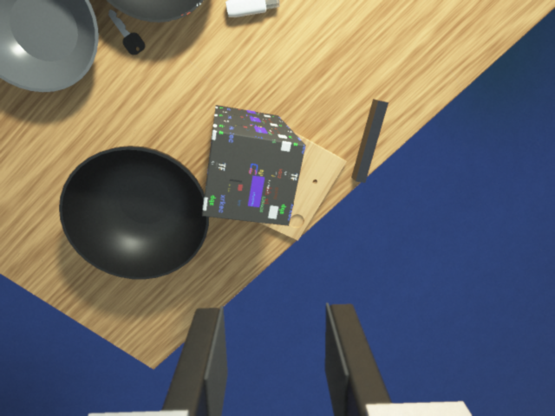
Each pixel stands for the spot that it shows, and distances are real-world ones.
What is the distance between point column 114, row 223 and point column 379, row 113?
34.3 centimeters

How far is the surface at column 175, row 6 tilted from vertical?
46°

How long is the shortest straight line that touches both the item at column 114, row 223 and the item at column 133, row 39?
9.7 centimeters

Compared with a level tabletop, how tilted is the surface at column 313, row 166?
0°

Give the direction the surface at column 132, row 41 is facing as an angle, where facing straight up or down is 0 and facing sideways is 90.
0°

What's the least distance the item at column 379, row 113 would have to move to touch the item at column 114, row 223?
18.4 centimeters

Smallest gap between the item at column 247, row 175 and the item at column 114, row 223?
1.0 centimeters

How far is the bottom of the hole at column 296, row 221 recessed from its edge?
0.4 centimeters

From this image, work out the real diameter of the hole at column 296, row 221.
2.0 centimeters

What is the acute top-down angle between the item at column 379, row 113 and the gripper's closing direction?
77°

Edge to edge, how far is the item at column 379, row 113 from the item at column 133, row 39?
26.4 centimeters

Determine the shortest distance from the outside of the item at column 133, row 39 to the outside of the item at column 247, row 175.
9.3 centimeters

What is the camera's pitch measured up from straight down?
23°

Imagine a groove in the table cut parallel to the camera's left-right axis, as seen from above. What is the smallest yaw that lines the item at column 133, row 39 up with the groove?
58°

